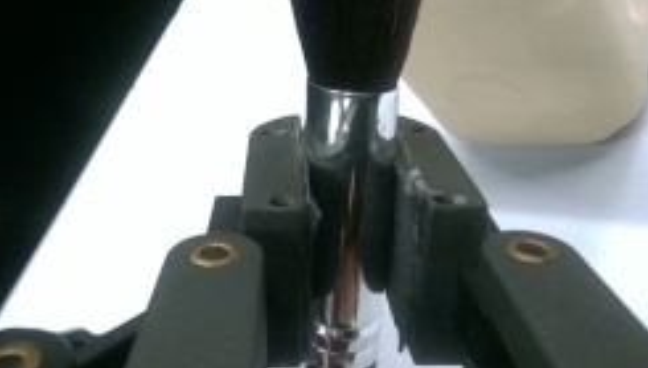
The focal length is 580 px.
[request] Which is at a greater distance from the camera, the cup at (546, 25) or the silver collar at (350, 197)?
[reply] The cup
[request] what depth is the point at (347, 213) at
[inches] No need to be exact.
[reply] 4in
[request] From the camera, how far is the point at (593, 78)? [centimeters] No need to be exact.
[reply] 19cm
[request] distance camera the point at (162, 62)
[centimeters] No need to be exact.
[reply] 52cm
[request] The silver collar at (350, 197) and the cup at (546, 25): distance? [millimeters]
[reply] 111mm
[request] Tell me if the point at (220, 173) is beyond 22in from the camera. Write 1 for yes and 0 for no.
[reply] 0
